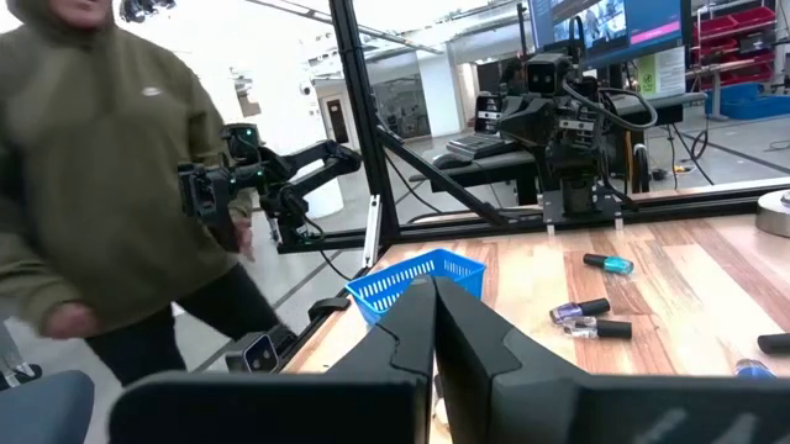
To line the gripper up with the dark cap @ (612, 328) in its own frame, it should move 207 mm right and 181 mm down.
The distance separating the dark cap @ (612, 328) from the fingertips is 364 mm.
